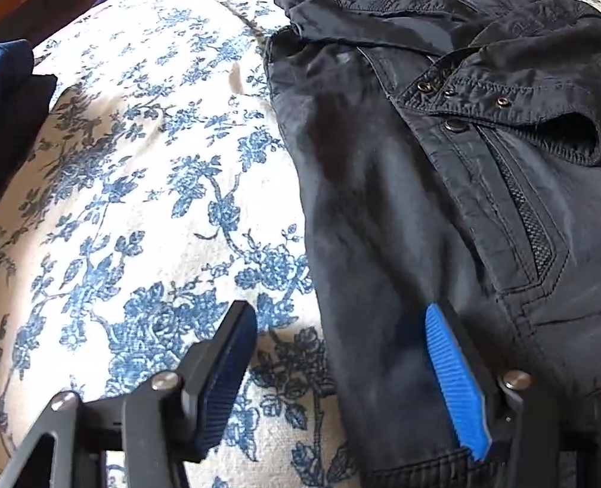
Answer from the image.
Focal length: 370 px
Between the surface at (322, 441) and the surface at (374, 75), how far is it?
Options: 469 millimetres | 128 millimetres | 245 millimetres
245 millimetres
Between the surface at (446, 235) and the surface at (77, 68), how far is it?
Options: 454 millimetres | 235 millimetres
454 millimetres
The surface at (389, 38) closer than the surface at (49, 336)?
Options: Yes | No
No
